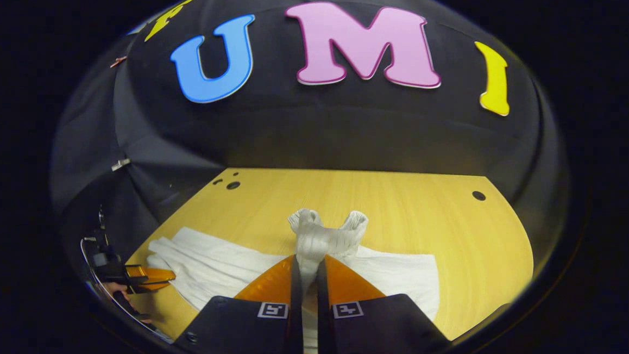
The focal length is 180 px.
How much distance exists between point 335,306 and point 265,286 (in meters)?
0.045

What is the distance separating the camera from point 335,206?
1.462 feet

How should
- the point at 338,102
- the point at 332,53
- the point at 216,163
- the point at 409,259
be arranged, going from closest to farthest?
the point at 409,259 → the point at 332,53 → the point at 338,102 → the point at 216,163

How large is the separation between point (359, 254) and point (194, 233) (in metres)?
0.443

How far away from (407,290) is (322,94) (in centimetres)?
50.9

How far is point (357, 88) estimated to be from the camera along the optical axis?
37.7 centimetres

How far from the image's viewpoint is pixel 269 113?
465 mm

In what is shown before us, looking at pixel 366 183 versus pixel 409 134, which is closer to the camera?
pixel 409 134

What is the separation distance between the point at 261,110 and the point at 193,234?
45.5 cm

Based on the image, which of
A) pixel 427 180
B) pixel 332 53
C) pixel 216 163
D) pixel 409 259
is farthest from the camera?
pixel 216 163

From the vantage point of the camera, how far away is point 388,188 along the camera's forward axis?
486mm

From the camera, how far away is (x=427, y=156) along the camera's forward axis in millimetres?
477

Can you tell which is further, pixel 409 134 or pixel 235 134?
pixel 235 134

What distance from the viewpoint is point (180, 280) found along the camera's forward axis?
0.217 m

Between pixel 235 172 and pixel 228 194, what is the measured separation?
22.0 centimetres

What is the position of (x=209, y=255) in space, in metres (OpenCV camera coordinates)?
(-0.240, 0.204, 0.311)

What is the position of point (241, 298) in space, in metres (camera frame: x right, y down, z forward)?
(-0.038, 0.073, 0.065)

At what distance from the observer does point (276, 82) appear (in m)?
0.391

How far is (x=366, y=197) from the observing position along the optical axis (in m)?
0.463

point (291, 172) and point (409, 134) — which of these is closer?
point (409, 134)

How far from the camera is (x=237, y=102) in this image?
1.446ft

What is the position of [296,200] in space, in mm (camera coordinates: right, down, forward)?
(-52, 77, 491)

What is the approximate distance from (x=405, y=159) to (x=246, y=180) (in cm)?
59.9
